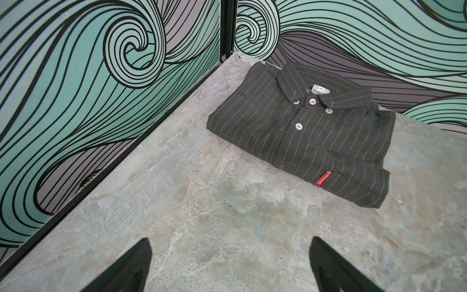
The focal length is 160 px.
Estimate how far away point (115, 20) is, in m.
0.216
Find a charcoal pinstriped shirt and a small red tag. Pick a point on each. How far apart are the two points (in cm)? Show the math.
Charcoal pinstriped shirt: pixel (303, 137), depth ~ 25.1 cm
Small red tag: pixel (323, 178), depth ~ 22.5 cm
Gap in the image plane ~ 5.8 cm
Depth gap = 25.1 - 22.5 = 2.6 cm
Total distance = sqrt(gap in the image plane**2 + depth gap**2) = sqrt(5.8**2 + 2.6**2) = 6.4 cm
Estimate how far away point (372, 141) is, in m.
0.263
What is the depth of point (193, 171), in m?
0.248
